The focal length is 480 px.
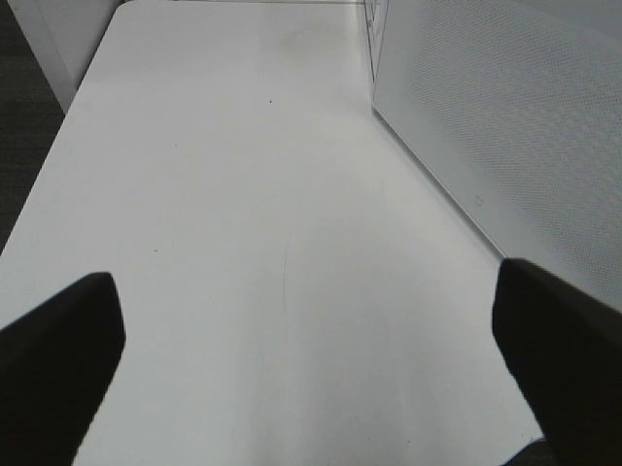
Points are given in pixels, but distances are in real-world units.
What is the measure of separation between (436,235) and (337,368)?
0.17 metres

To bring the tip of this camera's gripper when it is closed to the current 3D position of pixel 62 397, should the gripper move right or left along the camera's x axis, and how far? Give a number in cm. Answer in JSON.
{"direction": "left", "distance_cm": 4.9}

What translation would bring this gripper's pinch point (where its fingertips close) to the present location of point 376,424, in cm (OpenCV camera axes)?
(5.0, 12.8, 24.0)

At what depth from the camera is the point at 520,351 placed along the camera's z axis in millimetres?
112

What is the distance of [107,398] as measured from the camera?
36.9 centimetres

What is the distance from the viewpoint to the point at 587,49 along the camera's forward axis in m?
0.28

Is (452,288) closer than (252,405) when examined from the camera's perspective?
No

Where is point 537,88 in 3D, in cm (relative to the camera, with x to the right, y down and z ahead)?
(15.4, -8.3, 32.6)

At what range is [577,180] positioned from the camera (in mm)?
322

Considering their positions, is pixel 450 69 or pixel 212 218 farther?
pixel 212 218

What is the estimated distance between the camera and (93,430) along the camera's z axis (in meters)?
0.36

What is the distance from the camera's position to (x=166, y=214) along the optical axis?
47.5 cm

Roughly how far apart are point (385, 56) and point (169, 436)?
0.40 meters

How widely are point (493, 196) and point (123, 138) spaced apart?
0.39 metres

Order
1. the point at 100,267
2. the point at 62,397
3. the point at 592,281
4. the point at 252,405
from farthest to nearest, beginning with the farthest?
the point at 100,267
the point at 252,405
the point at 592,281
the point at 62,397

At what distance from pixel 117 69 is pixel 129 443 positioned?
0.45 m

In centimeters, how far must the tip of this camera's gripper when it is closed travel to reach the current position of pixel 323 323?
29.5

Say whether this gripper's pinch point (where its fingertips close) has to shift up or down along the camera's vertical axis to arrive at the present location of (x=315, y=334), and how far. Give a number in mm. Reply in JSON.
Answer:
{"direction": "down", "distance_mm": 71}

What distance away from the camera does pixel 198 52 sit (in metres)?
0.64

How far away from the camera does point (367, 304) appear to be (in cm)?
41.9

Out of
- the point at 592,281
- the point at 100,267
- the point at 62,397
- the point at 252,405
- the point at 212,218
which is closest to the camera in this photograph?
the point at 62,397

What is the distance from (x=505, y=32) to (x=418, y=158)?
20.2 centimetres

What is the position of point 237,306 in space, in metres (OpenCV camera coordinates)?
(-0.062, 0.082, 0.417)

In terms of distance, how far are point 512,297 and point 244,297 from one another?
1.082 feet

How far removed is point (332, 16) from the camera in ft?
2.29

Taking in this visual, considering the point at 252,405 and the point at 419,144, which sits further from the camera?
the point at 419,144

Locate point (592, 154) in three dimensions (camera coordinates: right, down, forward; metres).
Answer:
(0.178, -0.036, 0.304)
